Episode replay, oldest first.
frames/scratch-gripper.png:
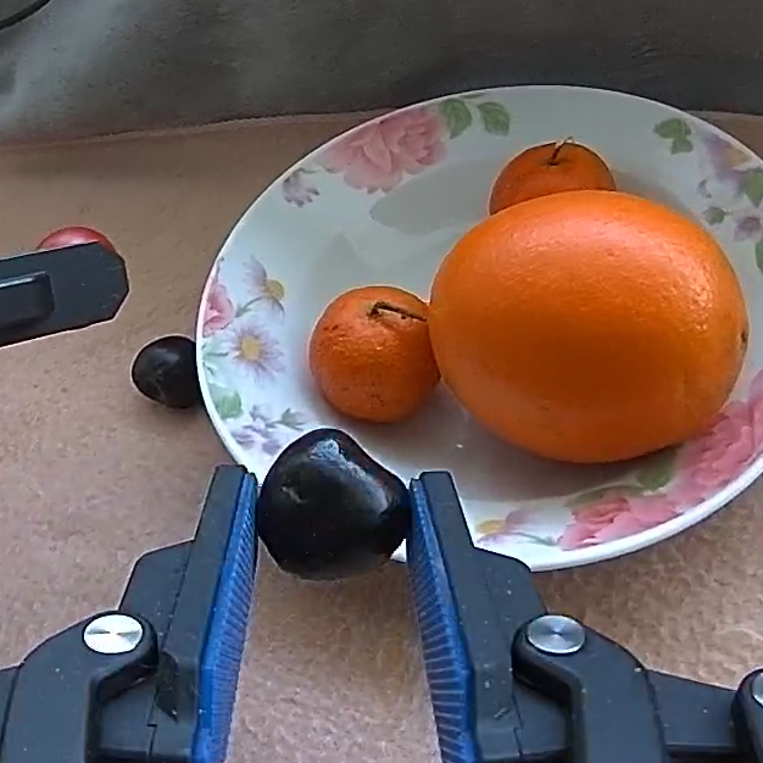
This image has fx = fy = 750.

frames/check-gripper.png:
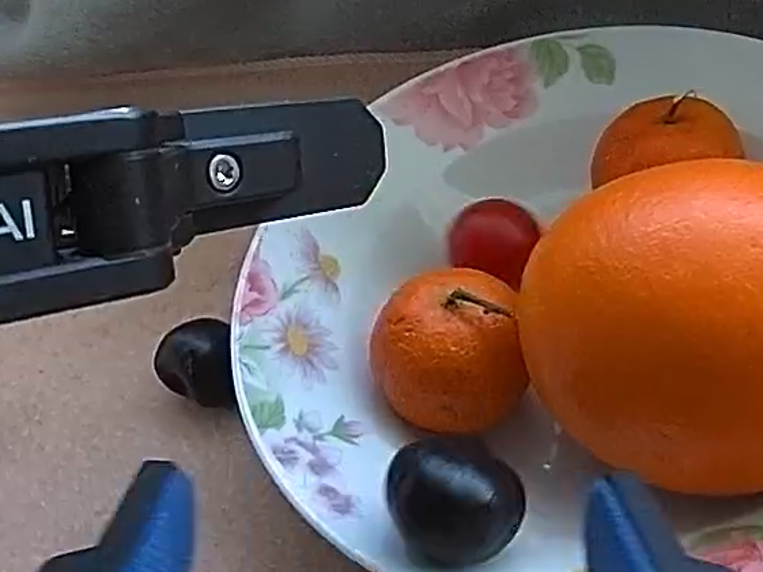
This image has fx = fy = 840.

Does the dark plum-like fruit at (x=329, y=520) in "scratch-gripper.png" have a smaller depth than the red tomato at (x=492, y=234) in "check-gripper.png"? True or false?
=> true
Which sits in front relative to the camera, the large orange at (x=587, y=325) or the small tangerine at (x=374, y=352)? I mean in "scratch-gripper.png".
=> the large orange
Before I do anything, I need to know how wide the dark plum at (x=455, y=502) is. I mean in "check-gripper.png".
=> 2.5 centimeters
